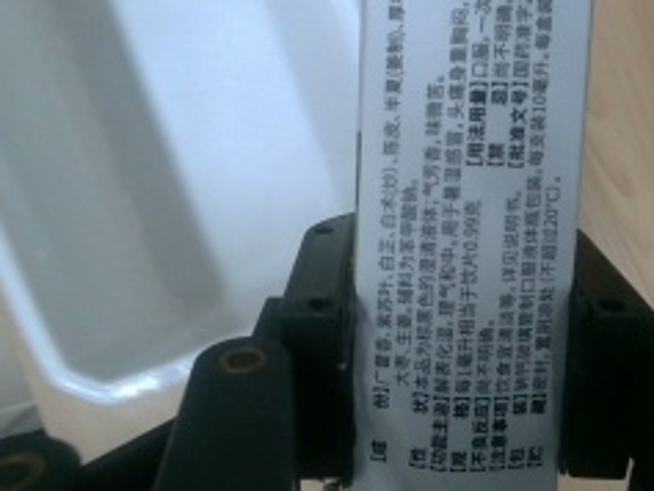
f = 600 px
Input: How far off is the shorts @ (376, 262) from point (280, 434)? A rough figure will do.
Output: This photo doesn't show any shorts.
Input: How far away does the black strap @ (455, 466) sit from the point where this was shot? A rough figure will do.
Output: No black strap in view, so I can't say.
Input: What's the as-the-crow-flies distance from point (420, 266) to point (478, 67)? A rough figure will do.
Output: Approx. 0.03 metres
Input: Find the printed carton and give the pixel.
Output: (473, 183)
